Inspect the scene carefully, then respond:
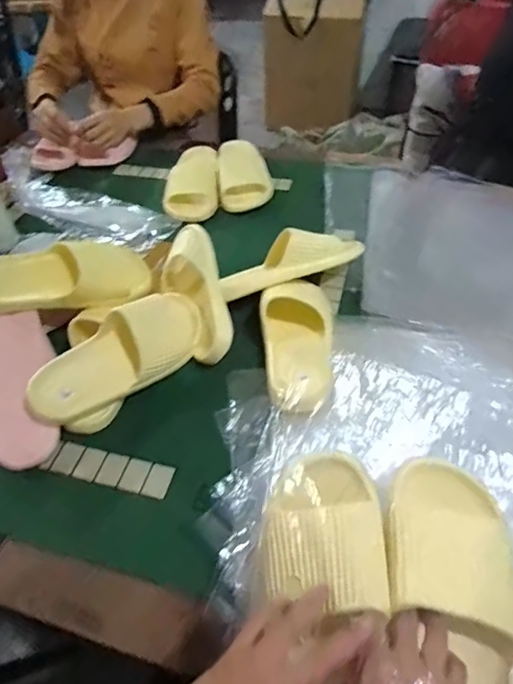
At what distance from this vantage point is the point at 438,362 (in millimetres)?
609

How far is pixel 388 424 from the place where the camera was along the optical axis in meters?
0.499

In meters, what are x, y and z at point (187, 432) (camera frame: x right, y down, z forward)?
(-0.085, 0.112, 0.586)

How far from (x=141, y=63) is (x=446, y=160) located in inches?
29.18

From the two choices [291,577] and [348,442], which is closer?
[291,577]

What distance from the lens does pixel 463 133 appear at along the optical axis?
107.7 centimetres

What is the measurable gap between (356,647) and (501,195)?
2.619ft

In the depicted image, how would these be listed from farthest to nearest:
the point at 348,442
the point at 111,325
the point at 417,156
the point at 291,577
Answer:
the point at 417,156 > the point at 111,325 > the point at 348,442 > the point at 291,577

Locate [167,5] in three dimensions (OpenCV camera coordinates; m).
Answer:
(-0.190, -0.722, 1.019)

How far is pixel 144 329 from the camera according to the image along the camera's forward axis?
61.7cm

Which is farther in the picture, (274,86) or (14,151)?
(274,86)

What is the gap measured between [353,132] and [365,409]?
1682 mm

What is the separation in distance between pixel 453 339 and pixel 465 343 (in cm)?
1.7

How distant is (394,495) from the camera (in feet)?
1.415

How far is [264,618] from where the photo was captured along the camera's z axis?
36.5 cm

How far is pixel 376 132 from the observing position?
6.269 ft

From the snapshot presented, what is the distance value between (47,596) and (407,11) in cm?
246.6

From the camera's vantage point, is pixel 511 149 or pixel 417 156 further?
pixel 417 156

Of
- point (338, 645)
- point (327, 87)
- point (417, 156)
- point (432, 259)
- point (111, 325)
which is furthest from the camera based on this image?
point (327, 87)

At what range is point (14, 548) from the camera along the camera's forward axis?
52.1cm

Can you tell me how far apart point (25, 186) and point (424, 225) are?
760 millimetres

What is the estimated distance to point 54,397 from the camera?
57.8 cm

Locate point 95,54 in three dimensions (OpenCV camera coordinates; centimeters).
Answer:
(-37.5, -67.0, 110.8)
